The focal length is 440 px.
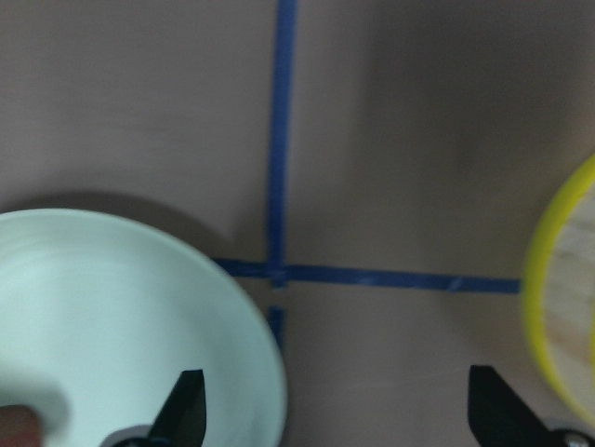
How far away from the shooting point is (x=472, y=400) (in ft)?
0.462

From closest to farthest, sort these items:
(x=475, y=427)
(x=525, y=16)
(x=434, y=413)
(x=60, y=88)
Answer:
(x=475, y=427)
(x=60, y=88)
(x=525, y=16)
(x=434, y=413)

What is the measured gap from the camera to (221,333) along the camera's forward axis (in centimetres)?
24.8

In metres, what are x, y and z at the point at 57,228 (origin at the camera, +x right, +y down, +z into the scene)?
(-0.126, 0.003, 0.220)

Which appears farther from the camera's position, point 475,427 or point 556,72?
point 556,72

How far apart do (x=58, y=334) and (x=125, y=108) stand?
129 mm

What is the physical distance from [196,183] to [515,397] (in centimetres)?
17.8

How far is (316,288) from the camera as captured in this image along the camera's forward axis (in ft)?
0.850

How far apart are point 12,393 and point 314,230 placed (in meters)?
0.192

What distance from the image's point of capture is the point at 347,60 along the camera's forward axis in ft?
0.769

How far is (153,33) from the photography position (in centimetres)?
21.2

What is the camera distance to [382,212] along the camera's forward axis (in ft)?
0.846

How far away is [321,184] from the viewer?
0.822 ft

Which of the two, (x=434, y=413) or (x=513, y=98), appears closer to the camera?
(x=513, y=98)

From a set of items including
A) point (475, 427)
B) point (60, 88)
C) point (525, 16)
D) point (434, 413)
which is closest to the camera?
point (475, 427)

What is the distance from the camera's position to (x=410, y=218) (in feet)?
0.853

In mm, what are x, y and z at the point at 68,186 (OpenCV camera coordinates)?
(-122, -18, 223)

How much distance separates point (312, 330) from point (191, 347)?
2.84 inches

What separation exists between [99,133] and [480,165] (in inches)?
8.41

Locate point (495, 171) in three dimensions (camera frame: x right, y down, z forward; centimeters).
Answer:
(11.6, -3.1, 26.4)

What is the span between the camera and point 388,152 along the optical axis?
0.829 feet

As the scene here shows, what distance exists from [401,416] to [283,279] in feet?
0.415

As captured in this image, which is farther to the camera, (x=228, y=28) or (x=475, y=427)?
(x=228, y=28)
